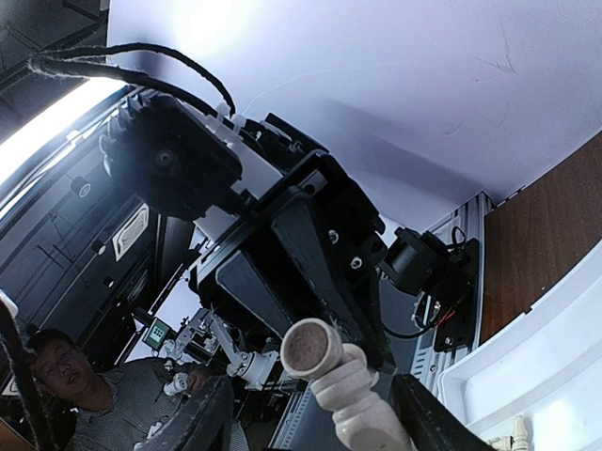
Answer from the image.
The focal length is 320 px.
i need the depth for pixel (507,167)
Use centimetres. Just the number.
49.8
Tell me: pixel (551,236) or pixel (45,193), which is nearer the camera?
pixel (551,236)
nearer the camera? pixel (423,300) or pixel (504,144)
pixel (504,144)
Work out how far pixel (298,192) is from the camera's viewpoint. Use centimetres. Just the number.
14.1
